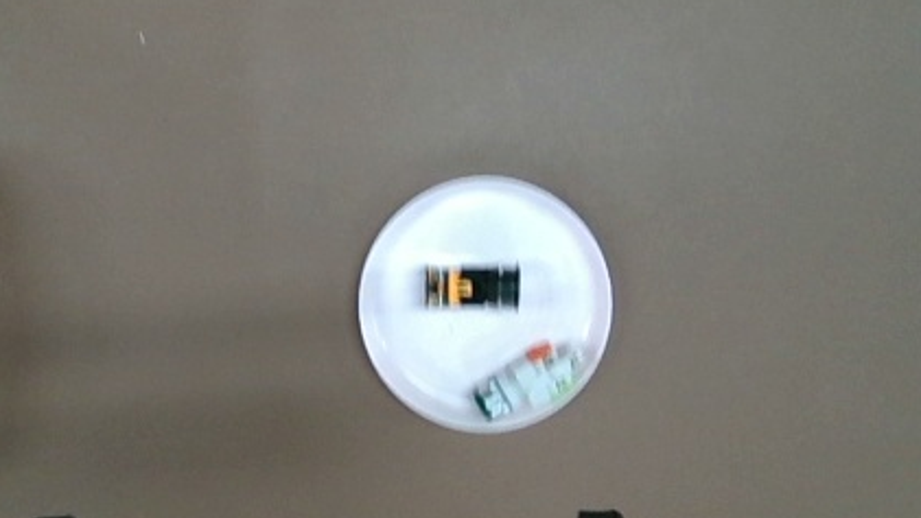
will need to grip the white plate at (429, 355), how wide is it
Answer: roughly 18.5 centimeters
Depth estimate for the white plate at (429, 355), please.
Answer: Depth: 63.7 centimeters.
